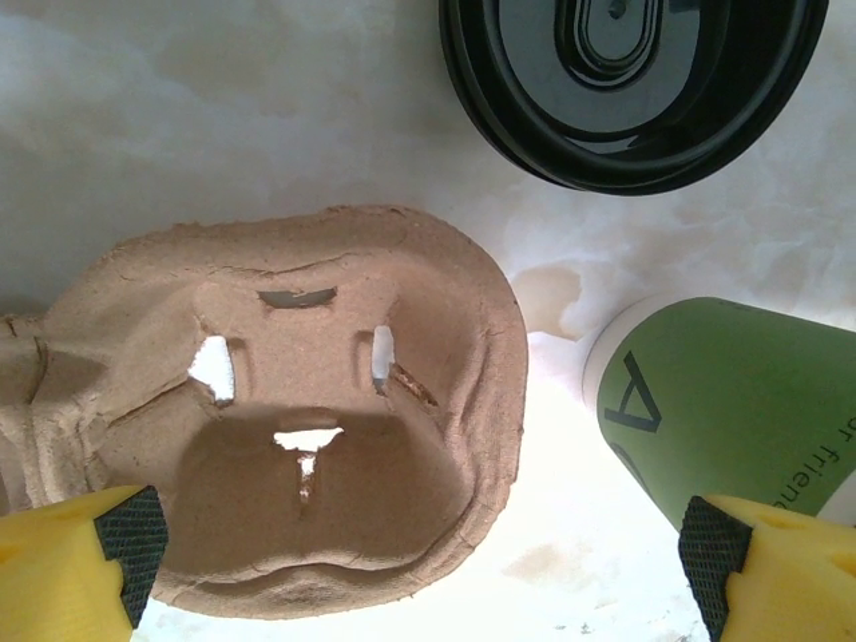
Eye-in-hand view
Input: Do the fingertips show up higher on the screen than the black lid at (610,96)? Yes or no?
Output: No.
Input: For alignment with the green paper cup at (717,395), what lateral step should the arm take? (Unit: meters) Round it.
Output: From here, 0.07 meters right.
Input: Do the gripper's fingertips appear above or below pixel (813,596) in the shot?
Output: In the shot, the gripper's fingertips are above pixel (813,596).
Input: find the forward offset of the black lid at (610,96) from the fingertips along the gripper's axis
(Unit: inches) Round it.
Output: Looks like 3 inches.
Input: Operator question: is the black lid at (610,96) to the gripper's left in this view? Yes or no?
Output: No.
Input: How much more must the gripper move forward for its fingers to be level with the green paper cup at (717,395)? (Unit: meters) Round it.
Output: That'd be 0.04 meters.
